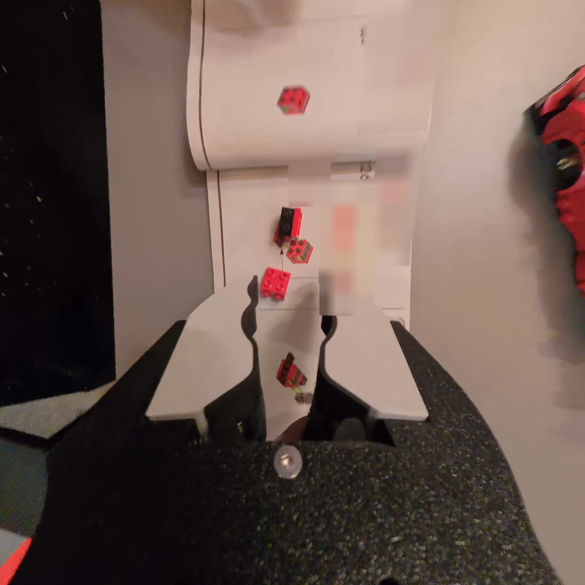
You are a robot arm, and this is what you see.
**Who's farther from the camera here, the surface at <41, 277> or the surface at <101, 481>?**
The surface at <41, 277> is the more distant one.

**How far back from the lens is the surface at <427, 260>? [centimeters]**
It's about 15 cm away.

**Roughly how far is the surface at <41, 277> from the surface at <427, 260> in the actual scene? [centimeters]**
It's about 25 cm.

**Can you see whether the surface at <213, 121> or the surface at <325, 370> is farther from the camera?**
The surface at <213, 121> is deeper.

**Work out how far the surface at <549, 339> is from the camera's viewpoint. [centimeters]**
Depth: 15 cm.

